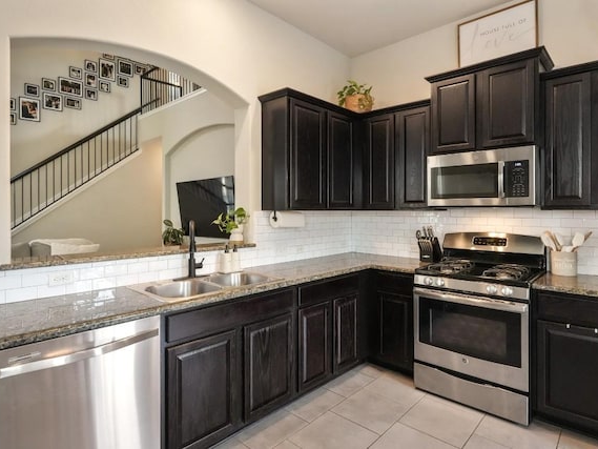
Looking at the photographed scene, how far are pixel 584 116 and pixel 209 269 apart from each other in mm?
2919

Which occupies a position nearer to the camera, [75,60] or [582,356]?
[582,356]

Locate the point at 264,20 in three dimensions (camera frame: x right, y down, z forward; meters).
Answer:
(-0.31, -1.86, 3.32)

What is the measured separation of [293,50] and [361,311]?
2597 millimetres

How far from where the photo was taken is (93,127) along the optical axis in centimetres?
629

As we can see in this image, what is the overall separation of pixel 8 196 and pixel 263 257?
183 cm

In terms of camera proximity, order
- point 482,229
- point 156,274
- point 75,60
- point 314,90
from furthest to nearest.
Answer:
point 75,60, point 314,90, point 482,229, point 156,274

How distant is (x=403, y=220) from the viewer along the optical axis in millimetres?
3759

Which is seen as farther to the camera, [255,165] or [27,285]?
[255,165]

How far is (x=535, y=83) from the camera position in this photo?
2521 mm

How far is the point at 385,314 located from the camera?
317 cm

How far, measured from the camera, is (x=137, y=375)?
1.83 m

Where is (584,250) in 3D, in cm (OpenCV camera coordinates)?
(220, 20, 271)

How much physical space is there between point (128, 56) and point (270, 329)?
7.08ft

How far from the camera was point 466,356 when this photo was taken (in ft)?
8.59

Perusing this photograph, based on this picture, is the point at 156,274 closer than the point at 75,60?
Yes

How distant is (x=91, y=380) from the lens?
1688mm

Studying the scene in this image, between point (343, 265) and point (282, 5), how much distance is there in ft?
7.77

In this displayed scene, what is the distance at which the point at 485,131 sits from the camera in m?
2.74

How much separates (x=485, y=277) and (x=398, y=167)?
1.32 metres

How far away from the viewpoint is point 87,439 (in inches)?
66.7

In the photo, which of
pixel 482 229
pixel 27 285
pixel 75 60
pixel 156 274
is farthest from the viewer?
pixel 75 60

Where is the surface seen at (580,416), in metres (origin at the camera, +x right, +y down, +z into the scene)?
(1.77, 1.21, 2.22)
